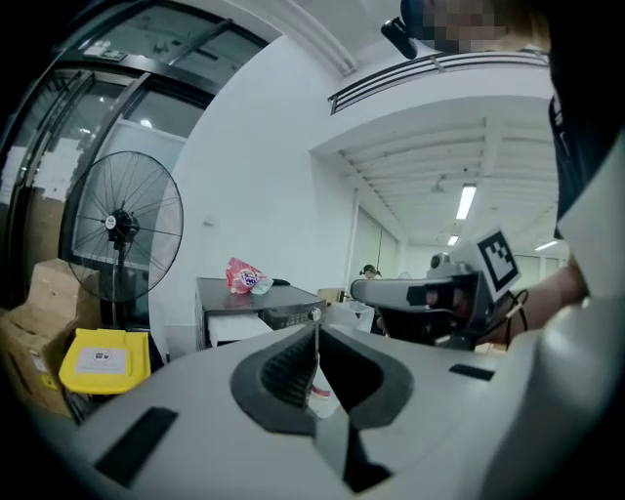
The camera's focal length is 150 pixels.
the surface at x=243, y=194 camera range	1167 mm.
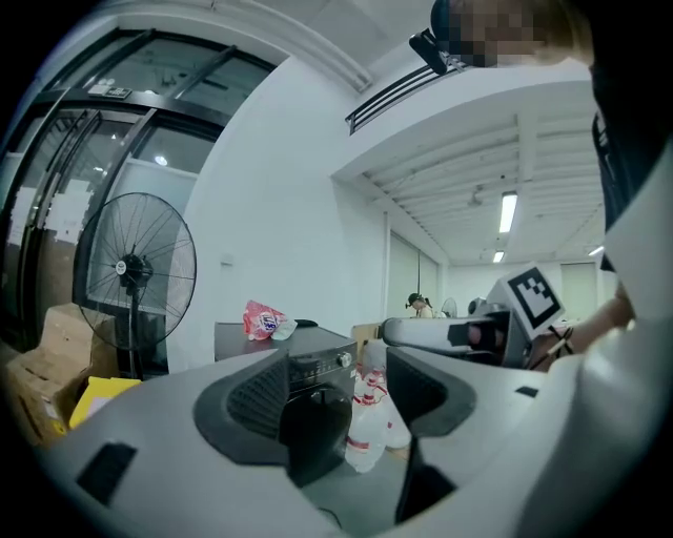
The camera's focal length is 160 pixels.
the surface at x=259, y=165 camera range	1166 mm.
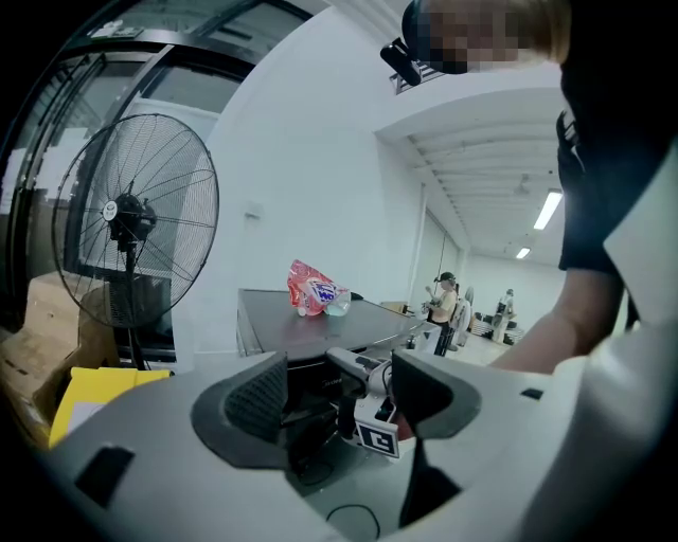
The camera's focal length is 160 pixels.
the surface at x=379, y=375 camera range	186 mm.
